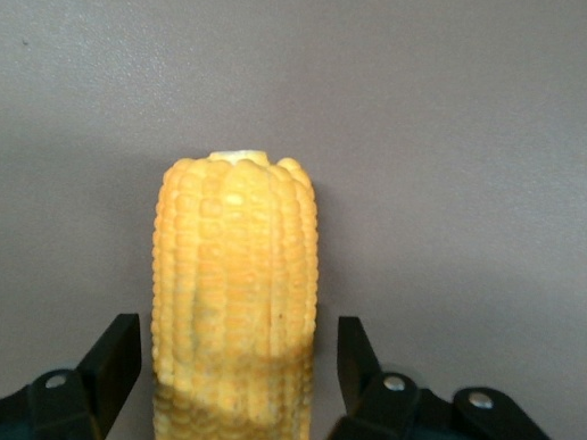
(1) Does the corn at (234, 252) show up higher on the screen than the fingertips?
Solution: yes
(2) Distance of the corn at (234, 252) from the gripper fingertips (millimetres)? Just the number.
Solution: 58
